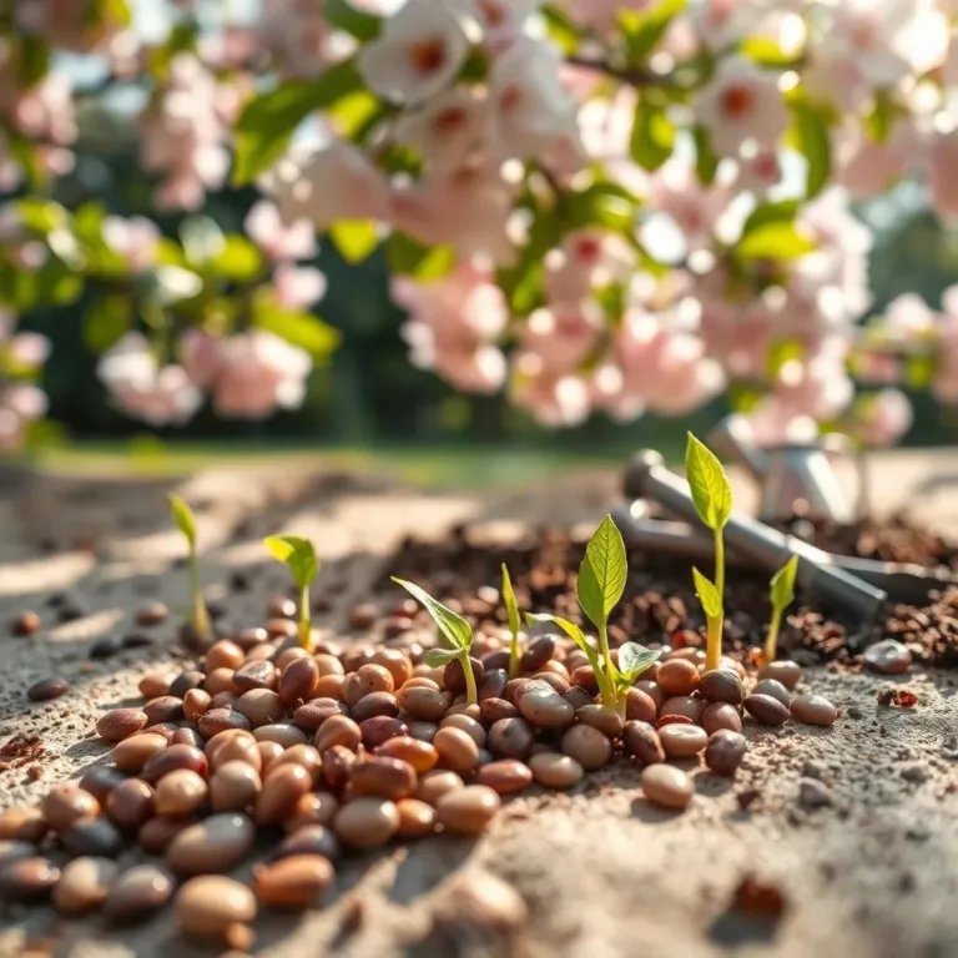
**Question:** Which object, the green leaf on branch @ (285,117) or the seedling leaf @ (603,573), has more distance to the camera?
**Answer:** green leaf on branch

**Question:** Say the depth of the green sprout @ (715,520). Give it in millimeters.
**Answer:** 342

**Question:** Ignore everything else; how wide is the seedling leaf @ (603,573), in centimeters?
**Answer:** 1.0

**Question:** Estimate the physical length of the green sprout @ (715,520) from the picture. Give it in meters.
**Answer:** 0.054

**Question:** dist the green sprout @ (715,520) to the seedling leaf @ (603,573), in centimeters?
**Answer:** 4.1

